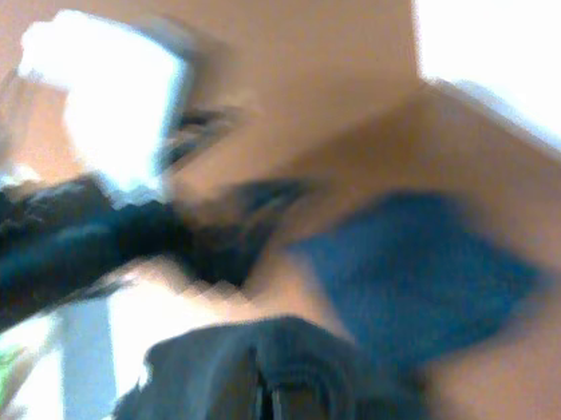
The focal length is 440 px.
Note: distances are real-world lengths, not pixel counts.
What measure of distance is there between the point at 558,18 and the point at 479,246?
0.366 meters

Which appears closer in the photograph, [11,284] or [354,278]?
[11,284]

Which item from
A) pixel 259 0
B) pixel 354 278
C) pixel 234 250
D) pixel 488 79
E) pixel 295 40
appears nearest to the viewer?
pixel 234 250

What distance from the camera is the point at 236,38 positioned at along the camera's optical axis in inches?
29.24

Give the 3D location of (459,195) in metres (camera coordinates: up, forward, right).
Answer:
(0.023, 0.726, 0.295)

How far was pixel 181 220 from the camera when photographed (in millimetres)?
214

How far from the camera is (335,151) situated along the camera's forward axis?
899mm

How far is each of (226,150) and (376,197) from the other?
0.310 metres

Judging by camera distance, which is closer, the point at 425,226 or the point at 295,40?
the point at 425,226

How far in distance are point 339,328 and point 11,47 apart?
0.629 metres

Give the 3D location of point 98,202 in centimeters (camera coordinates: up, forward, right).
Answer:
(0.3, 20.0, -8.5)

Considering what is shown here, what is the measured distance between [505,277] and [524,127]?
344 mm

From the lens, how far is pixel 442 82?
36.60 inches

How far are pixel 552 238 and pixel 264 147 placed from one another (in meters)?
0.525

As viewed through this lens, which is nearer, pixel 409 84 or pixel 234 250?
pixel 234 250

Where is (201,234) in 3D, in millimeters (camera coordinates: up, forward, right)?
(-13, 218, -40)

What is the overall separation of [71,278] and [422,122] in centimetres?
81.1

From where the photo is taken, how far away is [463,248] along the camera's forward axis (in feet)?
2.025

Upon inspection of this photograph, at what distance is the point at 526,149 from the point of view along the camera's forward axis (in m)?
0.748

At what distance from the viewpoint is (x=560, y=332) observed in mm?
537

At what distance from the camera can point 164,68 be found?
19.2 cm

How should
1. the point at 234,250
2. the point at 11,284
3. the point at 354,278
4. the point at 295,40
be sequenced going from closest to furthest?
the point at 11,284
the point at 234,250
the point at 354,278
the point at 295,40

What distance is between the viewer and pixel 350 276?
0.656 m
